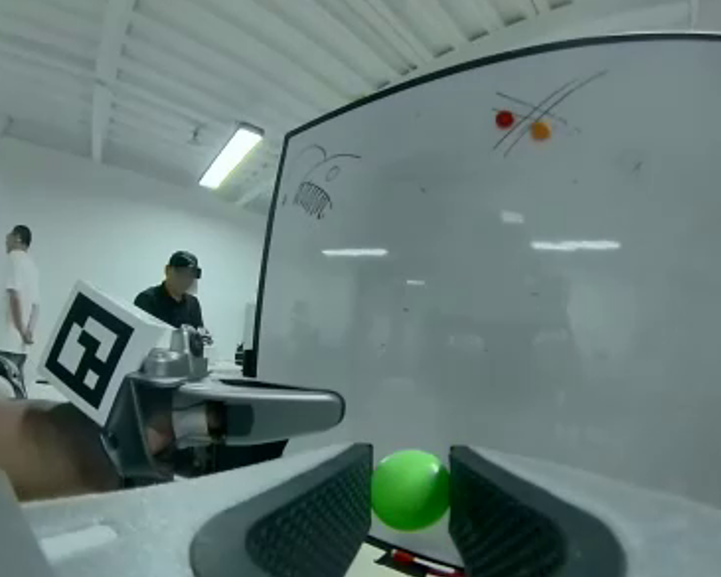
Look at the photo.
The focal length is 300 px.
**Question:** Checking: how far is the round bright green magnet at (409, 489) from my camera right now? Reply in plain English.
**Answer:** Maybe 9.6 cm.

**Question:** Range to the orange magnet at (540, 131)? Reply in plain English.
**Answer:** It's 37.7 cm away.

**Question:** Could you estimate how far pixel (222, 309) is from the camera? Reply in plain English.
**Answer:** That's 349.7 cm.

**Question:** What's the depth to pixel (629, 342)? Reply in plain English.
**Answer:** The depth is 27.0 cm.

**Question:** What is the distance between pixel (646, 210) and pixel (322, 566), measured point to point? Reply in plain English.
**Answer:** Around 46.8 cm.

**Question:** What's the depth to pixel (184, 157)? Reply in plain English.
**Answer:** The depth is 294.1 cm.

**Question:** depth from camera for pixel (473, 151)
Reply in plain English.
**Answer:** 44.2 cm or so.

